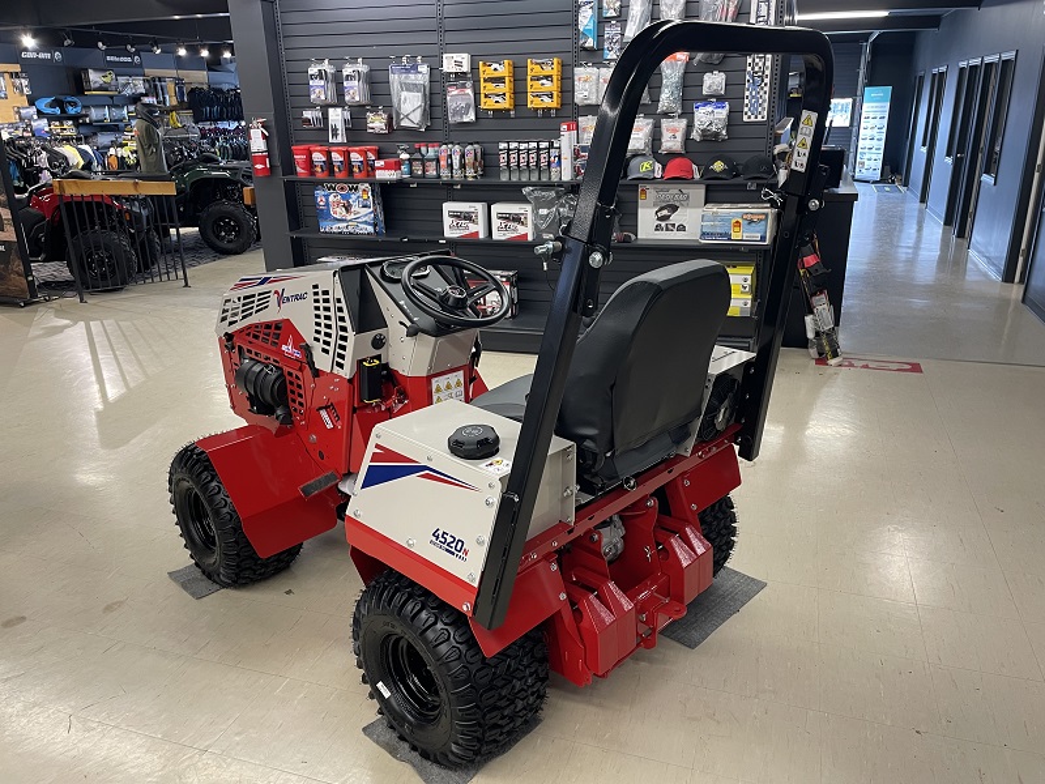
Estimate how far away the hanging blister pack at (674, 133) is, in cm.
514.5
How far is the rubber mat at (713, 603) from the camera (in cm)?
271.4
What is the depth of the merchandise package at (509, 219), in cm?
548.0
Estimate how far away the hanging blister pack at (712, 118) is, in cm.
505.9
